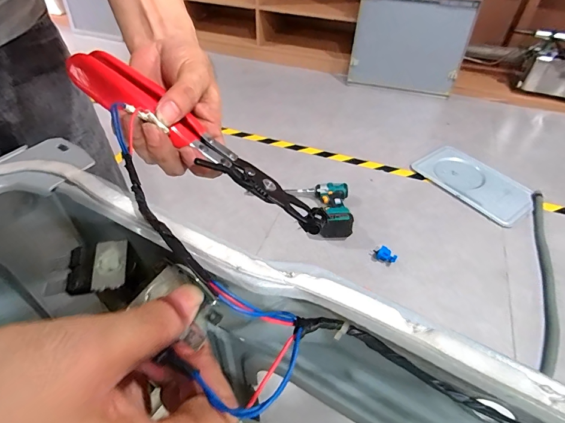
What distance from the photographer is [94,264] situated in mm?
168

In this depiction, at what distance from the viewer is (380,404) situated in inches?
9.42

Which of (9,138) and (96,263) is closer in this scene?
(96,263)

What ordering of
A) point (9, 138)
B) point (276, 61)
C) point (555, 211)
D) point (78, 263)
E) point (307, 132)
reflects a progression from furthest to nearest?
point (276, 61), point (307, 132), point (555, 211), point (9, 138), point (78, 263)

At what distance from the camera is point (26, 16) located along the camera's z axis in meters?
0.38

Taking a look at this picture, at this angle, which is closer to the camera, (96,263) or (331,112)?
(96,263)

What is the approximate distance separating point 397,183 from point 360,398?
4.193 ft

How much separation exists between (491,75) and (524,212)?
41.49 inches

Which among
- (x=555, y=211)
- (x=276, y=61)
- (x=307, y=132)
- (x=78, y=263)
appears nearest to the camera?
(x=78, y=263)

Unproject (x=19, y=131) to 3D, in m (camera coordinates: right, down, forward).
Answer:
(-0.304, -0.092, 0.397)

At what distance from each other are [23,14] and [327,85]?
182.1 centimetres

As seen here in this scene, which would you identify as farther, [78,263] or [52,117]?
[52,117]

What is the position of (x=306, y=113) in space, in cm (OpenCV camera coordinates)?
(13.5, -55.0, 193.0)

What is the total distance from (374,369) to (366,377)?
0.02 meters

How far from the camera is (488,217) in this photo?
1276 mm

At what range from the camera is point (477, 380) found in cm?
12.1

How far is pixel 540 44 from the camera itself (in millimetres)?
1708

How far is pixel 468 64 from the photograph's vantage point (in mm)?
2013

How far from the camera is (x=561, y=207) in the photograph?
4.201 feet

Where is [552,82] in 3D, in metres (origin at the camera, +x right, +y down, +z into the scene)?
(1.357, -0.648, 1.745)

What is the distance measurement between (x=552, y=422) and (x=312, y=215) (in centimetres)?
19.3

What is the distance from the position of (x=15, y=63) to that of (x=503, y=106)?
82.68 inches

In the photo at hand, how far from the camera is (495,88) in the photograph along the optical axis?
1.91 m
